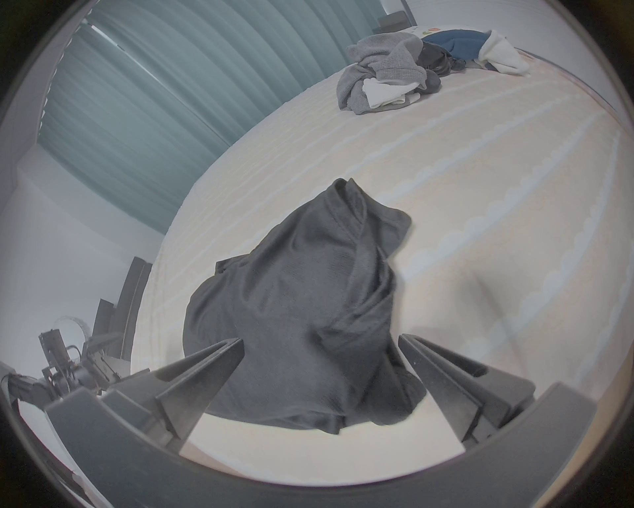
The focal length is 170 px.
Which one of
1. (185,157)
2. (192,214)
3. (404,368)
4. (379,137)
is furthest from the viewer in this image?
(185,157)

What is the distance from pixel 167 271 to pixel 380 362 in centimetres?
70.0

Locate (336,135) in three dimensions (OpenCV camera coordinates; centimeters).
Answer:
(3.8, -22.1, 28.0)

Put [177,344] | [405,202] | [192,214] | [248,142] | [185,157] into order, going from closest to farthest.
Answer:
[405,202], [177,344], [192,214], [248,142], [185,157]

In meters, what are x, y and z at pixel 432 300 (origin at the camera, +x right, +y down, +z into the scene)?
(0.084, 0.033, 0.108)

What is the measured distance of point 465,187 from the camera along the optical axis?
12.5cm

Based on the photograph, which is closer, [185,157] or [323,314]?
[323,314]

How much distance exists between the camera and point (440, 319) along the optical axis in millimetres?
99

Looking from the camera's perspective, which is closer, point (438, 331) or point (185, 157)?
point (438, 331)

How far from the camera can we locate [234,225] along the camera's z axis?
31.8cm

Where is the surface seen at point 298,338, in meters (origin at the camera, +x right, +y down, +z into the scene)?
(-0.014, 0.067, 0.128)

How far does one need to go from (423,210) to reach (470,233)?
4.7 cm

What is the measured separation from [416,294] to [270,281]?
12.8 centimetres

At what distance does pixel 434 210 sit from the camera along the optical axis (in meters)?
0.135

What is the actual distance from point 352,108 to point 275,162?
0.206 m

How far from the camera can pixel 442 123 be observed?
0.168m

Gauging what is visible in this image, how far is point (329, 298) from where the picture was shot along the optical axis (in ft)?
0.426

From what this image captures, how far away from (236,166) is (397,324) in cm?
68.7

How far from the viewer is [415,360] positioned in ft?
0.227

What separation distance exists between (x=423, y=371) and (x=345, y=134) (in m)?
0.337

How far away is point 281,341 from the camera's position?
13.4 cm

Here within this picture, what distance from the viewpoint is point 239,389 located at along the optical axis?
0.136 metres

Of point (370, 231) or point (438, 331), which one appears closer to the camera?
point (438, 331)
